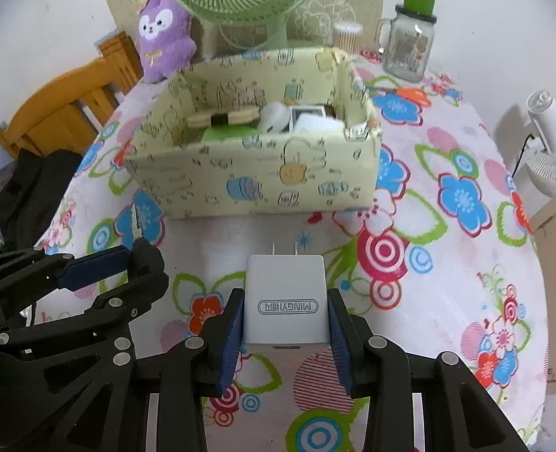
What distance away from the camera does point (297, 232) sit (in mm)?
223

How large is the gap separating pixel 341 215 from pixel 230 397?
0.190 m

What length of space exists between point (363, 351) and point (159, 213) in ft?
0.805

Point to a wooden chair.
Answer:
[63, 108]

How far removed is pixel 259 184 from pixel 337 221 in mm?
85

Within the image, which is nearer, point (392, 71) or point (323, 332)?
point (323, 332)

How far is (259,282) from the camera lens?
111mm

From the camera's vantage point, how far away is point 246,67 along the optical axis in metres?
0.228

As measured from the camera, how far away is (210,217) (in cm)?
23.9

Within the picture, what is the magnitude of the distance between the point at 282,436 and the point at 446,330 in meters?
0.165

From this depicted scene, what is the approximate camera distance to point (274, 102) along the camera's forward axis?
0.837ft

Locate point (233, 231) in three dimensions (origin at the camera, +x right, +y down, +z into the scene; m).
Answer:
(-0.042, 0.005, 0.230)

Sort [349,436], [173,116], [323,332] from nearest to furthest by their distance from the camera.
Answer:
[323,332]
[349,436]
[173,116]

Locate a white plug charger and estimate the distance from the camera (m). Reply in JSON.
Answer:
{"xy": [284, 300], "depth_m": 0.105}

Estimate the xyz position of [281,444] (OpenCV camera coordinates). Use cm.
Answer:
(0.1, 17.4, 13.8)

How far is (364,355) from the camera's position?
0.231 feet

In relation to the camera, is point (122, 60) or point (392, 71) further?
point (122, 60)

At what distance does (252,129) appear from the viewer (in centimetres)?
23.5

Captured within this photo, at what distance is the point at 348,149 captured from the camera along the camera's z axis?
0.149 m
